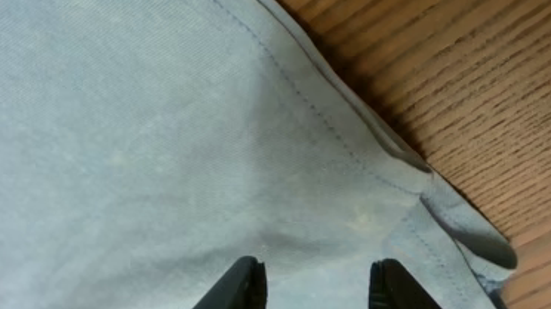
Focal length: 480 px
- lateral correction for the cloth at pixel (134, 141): left
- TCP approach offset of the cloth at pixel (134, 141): 0.08 m
